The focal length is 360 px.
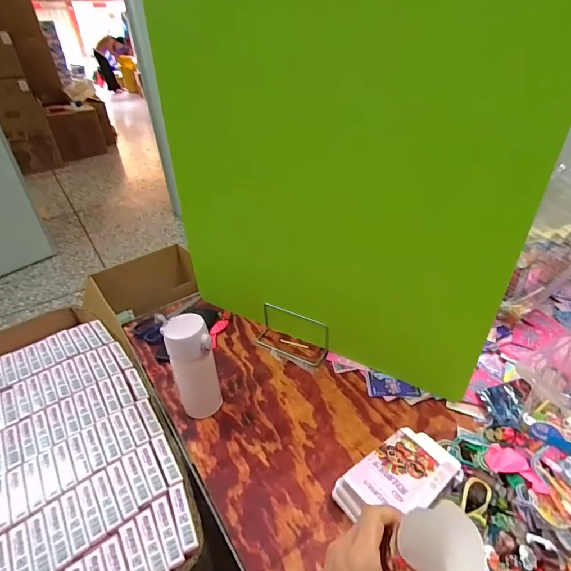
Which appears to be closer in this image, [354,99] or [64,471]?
[64,471]

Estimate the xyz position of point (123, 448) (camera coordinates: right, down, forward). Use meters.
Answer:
(-0.258, 0.260, 0.580)

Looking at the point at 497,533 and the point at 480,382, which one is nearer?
the point at 497,533

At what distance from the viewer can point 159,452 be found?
1.884 feet

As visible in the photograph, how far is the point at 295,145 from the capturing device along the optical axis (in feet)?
3.050

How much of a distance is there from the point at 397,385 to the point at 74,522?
54.0 centimetres

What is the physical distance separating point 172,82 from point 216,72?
0.128 meters

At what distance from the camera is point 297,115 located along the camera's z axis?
3.047ft

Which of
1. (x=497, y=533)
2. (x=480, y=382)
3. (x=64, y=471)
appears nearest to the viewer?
(x=497, y=533)

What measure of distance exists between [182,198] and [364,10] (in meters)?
0.681

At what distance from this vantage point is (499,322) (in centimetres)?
75.3

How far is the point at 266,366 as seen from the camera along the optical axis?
725 millimetres

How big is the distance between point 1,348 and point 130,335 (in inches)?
12.91

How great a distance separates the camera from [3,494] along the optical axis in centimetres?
54.4

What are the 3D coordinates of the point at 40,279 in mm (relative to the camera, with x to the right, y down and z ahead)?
(-1264, -30, 1880)

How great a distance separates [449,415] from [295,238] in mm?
520

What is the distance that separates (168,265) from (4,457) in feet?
2.955

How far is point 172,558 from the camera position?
0.459 m

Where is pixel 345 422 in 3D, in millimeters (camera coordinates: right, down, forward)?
(101, 233, 617)

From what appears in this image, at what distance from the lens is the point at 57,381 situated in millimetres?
690

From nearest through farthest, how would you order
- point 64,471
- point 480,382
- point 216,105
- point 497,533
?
point 497,533, point 64,471, point 480,382, point 216,105

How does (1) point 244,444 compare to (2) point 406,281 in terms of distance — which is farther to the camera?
(2) point 406,281

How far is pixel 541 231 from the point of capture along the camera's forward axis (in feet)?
3.455
